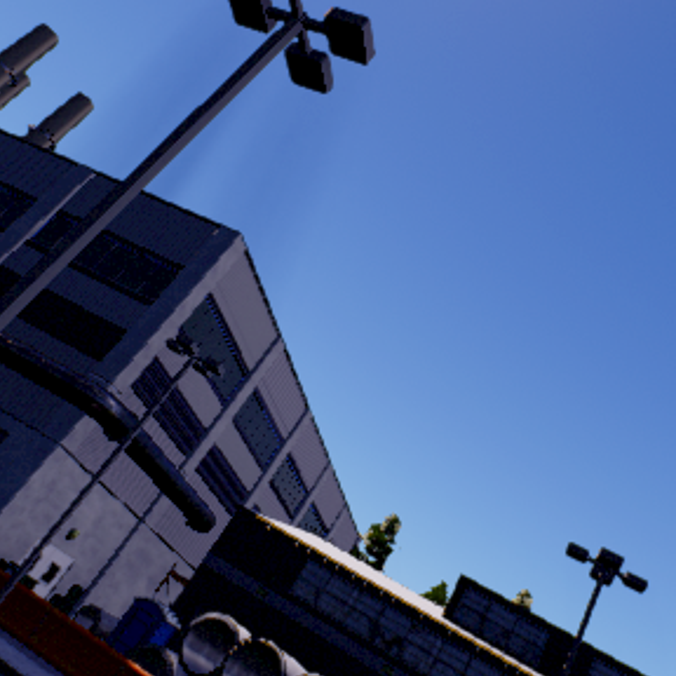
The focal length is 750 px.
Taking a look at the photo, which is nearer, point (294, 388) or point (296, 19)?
point (296, 19)

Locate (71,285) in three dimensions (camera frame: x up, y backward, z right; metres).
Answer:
(2.28, -30.72, -10.17)

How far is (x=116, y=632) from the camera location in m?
29.5

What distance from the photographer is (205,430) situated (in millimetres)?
35374

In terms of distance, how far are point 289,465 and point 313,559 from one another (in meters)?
12.8

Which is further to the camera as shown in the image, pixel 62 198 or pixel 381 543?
pixel 381 543

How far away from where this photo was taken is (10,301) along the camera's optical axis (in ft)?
28.6

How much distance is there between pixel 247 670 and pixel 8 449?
1090 centimetres

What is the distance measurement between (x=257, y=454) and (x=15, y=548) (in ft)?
48.9

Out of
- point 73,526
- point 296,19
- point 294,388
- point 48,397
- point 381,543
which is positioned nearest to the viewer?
point 296,19

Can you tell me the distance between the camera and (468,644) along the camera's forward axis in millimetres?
30665

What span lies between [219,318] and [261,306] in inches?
120

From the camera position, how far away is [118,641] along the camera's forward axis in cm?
2925

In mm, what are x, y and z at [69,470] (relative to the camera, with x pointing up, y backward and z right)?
(-4408, -28359, -9169)

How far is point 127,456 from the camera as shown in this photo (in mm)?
31067

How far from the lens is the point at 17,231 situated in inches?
1274

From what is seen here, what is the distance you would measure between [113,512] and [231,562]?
5.41 m

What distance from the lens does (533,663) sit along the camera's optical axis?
32802 millimetres

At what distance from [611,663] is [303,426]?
2009 centimetres

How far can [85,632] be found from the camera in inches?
960

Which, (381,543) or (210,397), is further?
(381,543)

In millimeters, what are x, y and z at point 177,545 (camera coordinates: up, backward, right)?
(-9429, -37749, -7214)

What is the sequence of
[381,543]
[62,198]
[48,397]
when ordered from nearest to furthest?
[48,397], [62,198], [381,543]
